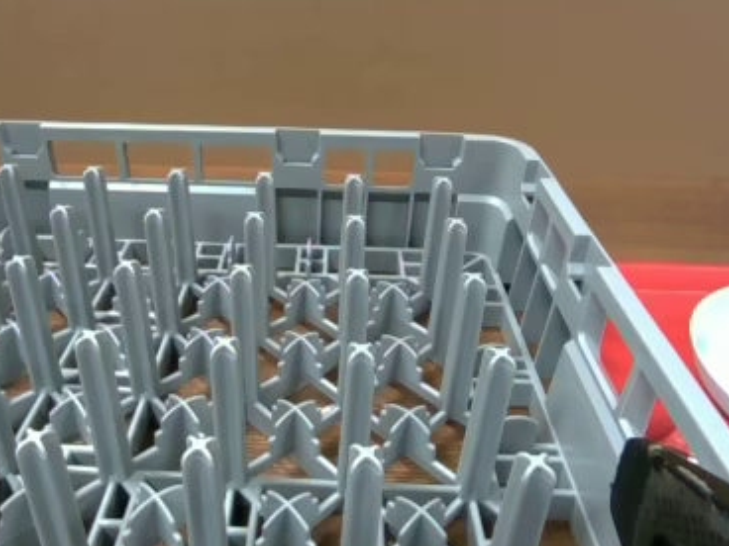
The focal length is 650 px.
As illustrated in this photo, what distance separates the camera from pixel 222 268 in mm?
425

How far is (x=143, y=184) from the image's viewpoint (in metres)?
0.430

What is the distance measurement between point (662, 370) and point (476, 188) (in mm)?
219

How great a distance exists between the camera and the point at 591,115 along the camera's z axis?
603mm

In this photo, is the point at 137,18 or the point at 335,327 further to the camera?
the point at 137,18

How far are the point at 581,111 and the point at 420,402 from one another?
37.5cm

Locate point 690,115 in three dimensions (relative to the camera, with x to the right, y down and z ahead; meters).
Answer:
(0.296, -0.145, 0.608)

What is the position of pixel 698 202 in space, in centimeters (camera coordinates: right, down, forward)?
(29.8, -6.4, 60.3)

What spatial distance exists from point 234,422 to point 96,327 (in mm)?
150

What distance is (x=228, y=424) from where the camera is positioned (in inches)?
10.19

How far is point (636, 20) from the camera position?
22.02 inches

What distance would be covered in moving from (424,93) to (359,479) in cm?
44.6

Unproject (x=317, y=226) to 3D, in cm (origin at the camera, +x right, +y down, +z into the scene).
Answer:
(-3.3, -3.3, 44.6)

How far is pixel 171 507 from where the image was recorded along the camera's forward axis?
26.2 cm

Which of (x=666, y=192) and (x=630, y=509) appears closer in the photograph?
(x=630, y=509)

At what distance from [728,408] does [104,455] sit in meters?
0.308

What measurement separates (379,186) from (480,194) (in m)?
0.067

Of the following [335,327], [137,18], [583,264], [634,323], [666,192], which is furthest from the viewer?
[666,192]

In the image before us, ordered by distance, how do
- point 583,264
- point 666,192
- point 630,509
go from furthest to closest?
point 666,192
point 583,264
point 630,509

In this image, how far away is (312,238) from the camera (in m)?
0.454

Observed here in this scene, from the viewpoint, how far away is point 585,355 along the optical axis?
0.300 meters

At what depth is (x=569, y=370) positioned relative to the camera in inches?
12.27

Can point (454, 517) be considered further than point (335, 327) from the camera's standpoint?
No
